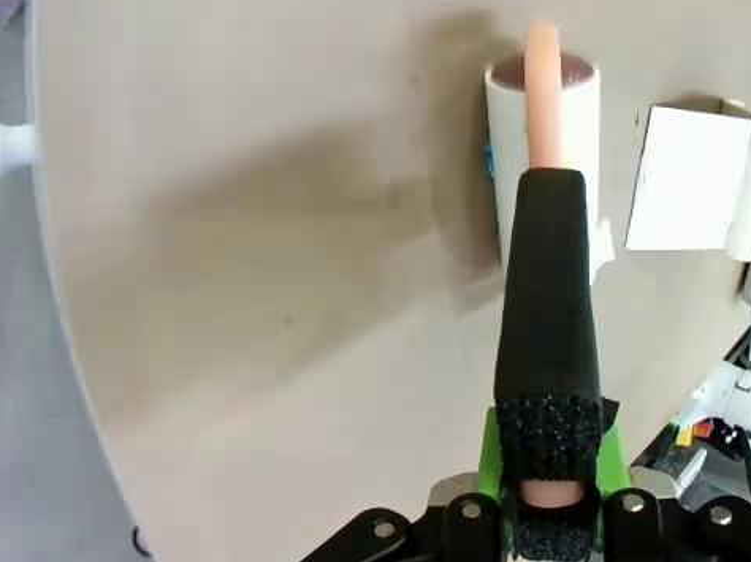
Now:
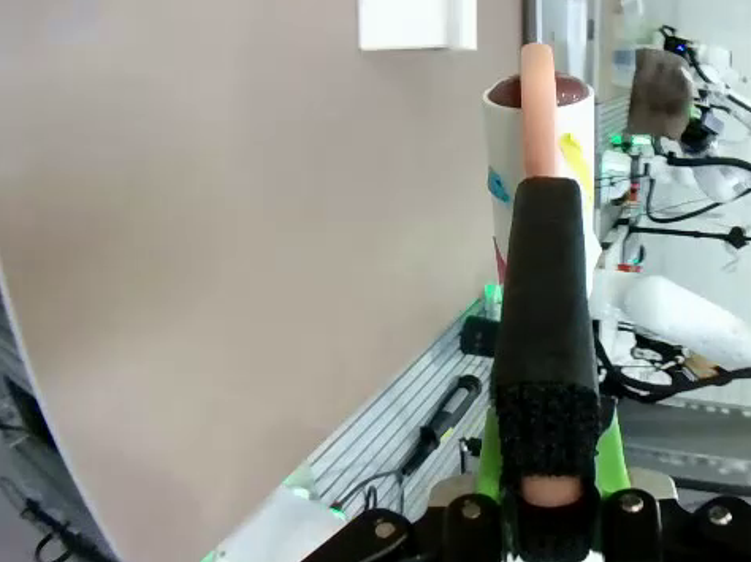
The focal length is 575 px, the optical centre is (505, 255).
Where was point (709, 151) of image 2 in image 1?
out of view
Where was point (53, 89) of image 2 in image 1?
[238, 430]
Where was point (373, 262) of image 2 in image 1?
hidden
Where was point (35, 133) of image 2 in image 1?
[217, 483]
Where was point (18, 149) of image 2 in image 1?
[194, 504]
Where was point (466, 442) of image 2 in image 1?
hidden
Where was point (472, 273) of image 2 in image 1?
[661, 421]
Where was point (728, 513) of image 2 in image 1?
on the gripper
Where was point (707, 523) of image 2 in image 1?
on the gripper
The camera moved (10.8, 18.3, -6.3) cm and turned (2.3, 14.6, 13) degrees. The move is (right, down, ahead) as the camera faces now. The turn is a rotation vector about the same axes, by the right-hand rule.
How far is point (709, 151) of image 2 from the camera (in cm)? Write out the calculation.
Match in image 1: out of view, so can't triangulate
Depth ≈ 117.1 cm
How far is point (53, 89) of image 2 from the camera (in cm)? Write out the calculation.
Match in image 1: (238, 430)
Lens distortion: too large to triangulate
Depth ≈ 22.1 cm
